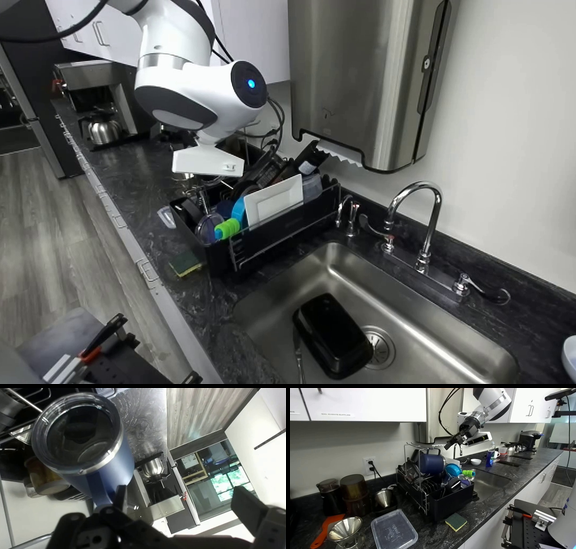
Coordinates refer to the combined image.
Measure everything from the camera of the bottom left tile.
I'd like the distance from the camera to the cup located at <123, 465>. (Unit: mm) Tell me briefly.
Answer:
From the viewpoint of this photo, the cup located at <123, 465> is 216 mm away.
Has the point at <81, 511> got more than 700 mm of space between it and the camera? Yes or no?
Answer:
yes
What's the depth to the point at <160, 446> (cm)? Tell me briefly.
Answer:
The point at <160, 446> lies at roughly 142.4 cm from the camera.
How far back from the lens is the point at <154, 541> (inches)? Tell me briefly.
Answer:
The estimated depth of the point at <154, 541> from the camera is 3.3 in.
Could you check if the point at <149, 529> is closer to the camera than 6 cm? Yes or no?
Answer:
no
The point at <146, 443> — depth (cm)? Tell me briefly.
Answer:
The distance from the camera to the point at <146, 443> is 121.7 cm.
